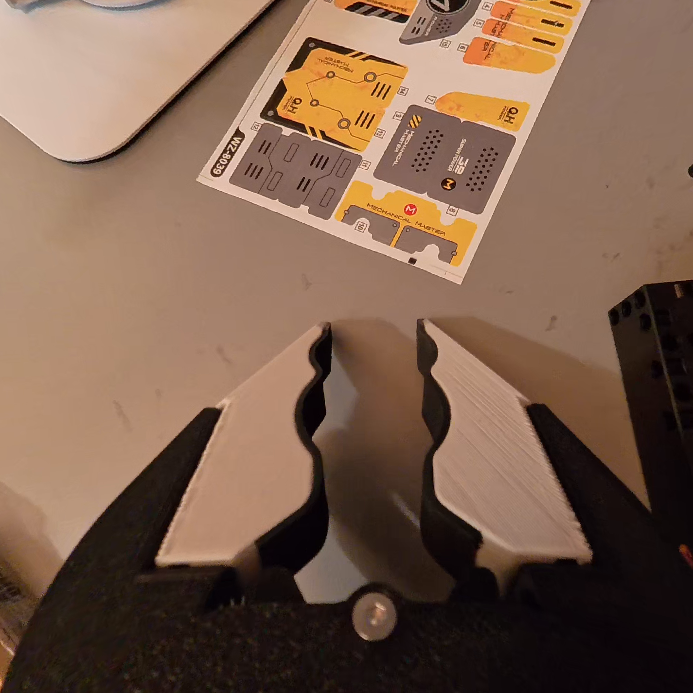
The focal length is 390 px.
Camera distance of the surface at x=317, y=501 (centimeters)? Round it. Roughly 7 cm
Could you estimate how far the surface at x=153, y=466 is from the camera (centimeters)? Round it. Roughly 8 cm
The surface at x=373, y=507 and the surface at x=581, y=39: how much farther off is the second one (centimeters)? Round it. Roughly 4 cm
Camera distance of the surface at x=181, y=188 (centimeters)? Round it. Roughly 19 cm
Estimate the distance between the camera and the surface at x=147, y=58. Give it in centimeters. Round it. Roughly 21 cm
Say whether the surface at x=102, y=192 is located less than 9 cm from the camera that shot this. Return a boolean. False
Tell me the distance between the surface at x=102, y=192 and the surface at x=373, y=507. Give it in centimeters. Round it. Roughly 19 cm
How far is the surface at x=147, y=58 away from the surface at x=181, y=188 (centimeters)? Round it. Roughly 8 cm
